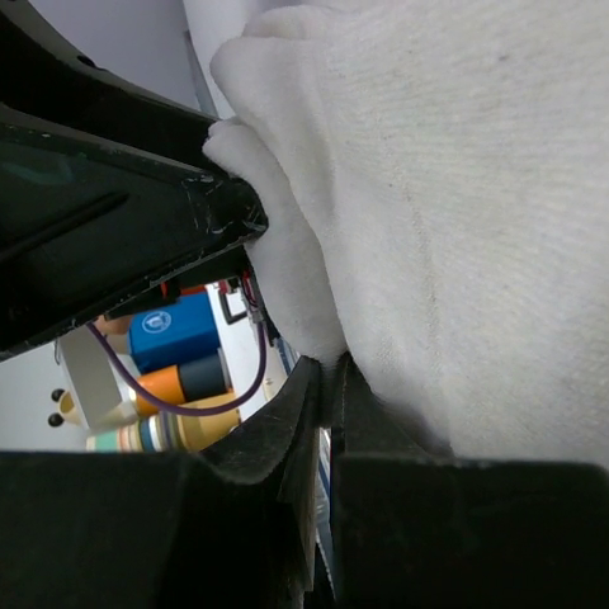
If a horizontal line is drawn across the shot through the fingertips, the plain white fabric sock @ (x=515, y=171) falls above it.
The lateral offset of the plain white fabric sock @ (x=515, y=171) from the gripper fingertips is 25 mm right.
